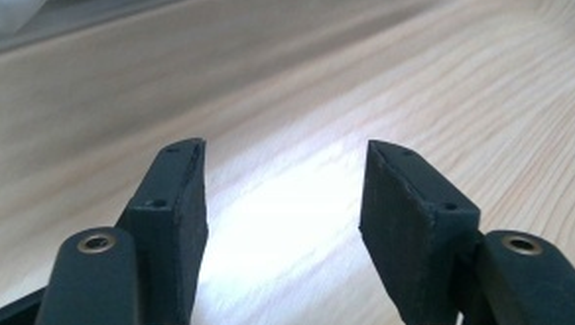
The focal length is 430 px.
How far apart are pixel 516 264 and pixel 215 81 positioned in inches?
5.67

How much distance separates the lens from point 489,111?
0.209 m

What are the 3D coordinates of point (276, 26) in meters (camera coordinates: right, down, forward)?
(-0.006, -0.067, 0.215)

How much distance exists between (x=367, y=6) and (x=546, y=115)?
0.346 ft

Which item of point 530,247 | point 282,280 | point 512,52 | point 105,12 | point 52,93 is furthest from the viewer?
point 512,52

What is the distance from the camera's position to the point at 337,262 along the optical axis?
147 millimetres

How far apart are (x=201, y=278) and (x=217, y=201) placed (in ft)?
0.095

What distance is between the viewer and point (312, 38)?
21.5cm

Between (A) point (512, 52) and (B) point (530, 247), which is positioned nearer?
(B) point (530, 247)

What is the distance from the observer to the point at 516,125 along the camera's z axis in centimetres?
20.7

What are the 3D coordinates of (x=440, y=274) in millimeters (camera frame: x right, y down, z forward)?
(28, 21, 79)

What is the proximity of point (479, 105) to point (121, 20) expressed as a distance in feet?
0.567

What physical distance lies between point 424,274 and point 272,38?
15.6 cm

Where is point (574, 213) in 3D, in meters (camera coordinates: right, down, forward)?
(0.117, 0.021, 0.181)

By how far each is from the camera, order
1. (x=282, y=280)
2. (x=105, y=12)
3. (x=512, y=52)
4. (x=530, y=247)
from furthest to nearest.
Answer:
(x=512, y=52) > (x=105, y=12) > (x=282, y=280) > (x=530, y=247)

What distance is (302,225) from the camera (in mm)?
152

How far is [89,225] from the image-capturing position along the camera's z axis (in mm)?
136

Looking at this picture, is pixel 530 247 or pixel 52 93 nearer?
pixel 530 247

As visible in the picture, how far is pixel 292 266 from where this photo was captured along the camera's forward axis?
142mm

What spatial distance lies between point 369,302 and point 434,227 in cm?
7.3

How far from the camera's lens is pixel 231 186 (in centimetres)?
15.6

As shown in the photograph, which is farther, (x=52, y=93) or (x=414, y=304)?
(x=52, y=93)

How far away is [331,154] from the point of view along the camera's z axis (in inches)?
6.86
